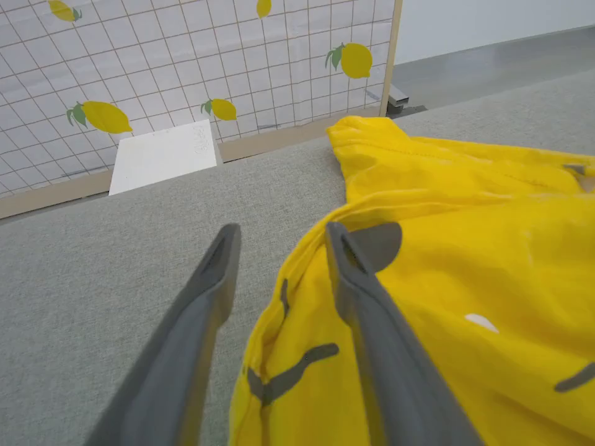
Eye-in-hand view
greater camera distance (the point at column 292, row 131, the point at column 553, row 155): point at column 292, row 131
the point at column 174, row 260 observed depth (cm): 18.6
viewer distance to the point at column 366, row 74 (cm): 75.3
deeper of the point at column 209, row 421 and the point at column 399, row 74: point at column 399, row 74
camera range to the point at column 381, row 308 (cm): 7.5
